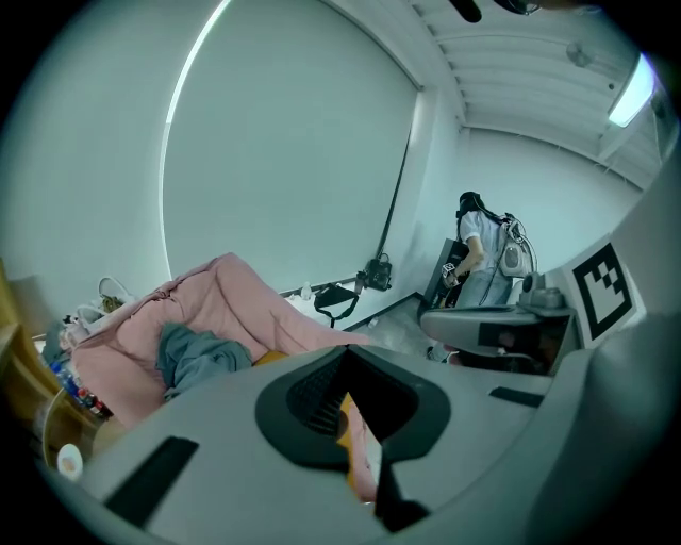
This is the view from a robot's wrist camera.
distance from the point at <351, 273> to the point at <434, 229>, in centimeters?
121 cm
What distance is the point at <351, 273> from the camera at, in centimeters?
152 cm
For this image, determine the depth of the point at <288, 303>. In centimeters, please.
67 cm
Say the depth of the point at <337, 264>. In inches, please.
53 in
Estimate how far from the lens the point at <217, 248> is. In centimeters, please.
69 cm
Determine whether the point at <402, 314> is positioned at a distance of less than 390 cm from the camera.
yes
